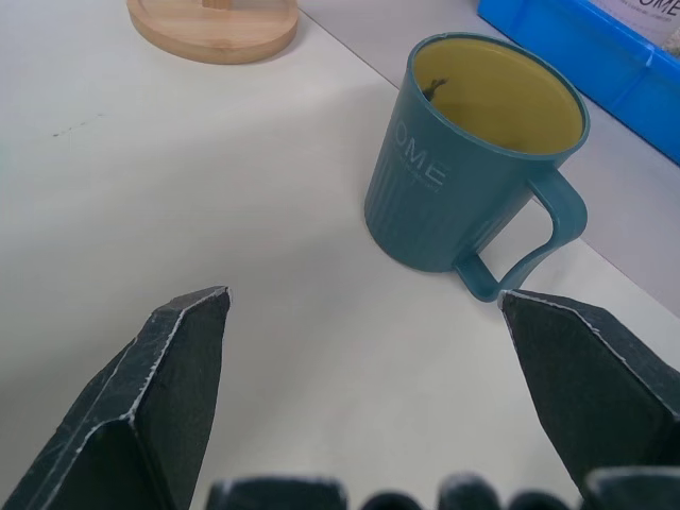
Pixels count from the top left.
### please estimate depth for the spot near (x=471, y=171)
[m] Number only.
0.165

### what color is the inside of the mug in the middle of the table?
yellow

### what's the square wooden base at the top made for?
the wooden base is round, not square

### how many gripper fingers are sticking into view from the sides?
two

